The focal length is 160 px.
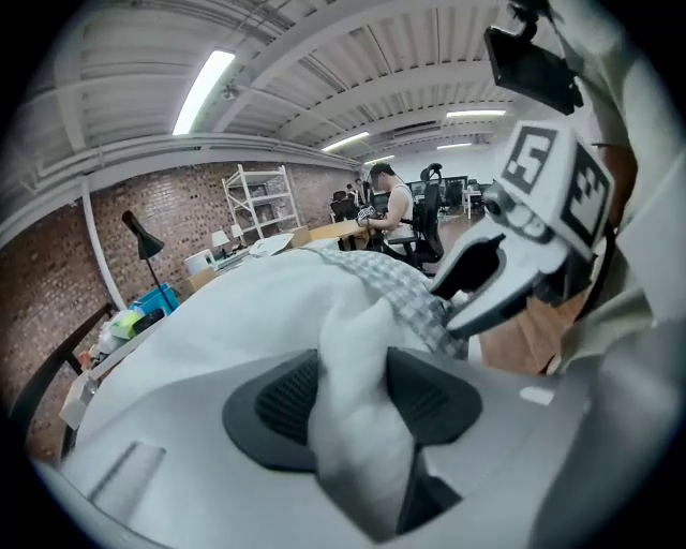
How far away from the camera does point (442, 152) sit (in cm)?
442.8

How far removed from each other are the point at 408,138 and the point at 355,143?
1640 mm

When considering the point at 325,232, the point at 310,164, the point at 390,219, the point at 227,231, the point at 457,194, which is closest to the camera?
the point at 390,219

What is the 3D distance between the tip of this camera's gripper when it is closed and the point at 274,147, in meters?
4.105

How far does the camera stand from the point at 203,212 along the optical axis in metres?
2.002

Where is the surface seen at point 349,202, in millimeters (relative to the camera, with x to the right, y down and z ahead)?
(52, -1453, 3268)

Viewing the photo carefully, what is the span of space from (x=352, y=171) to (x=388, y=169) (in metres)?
5.856

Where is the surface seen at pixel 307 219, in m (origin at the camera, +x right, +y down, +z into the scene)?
(-1.071, -1.372, 4.127)

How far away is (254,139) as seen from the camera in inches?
85.67

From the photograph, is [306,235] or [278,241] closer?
[278,241]

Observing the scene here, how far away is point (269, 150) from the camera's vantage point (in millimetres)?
2914

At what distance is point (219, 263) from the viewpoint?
172.3 centimetres

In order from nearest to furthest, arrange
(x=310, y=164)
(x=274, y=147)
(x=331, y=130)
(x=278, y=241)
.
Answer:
(x=278, y=241), (x=274, y=147), (x=331, y=130), (x=310, y=164)

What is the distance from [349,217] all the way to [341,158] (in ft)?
8.518

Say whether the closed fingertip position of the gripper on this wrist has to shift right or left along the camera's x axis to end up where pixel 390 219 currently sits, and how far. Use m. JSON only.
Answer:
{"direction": "right", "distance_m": 0.343}

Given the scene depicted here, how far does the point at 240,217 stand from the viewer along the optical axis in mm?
2561

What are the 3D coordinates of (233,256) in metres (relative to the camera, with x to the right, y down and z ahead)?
(-1.486, -0.184, 1.853)

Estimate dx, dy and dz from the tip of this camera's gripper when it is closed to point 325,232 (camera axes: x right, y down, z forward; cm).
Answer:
(-24.3, -46.5, 157.2)

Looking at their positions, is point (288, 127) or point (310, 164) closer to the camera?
point (288, 127)

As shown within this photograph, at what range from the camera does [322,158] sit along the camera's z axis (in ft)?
14.431

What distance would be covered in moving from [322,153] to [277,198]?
84.29 inches

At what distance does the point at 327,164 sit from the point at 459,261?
5.658m

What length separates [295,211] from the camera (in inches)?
116.46

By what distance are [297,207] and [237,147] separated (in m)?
1.896

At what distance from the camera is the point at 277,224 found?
3.269 metres

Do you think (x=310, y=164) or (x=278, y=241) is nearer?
(x=278, y=241)
